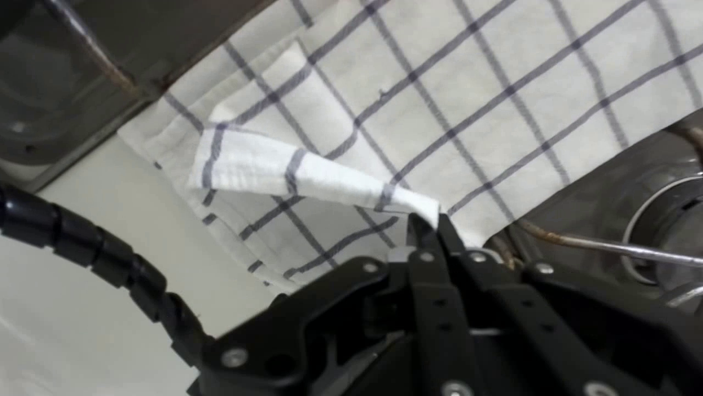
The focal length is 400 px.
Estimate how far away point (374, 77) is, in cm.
21.8
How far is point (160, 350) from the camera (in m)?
0.265
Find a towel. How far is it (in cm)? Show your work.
Pixel: (423, 108)
Endpoints: (132, 145), (630, 145)
Size in the image = 630 - 132 = 498 px
Physical size ≈ 28.1 cm
Depth = focal length × physical size / size in the image = 400 × 28.1 / 498 = 22.6 cm
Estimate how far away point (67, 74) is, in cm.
20.5
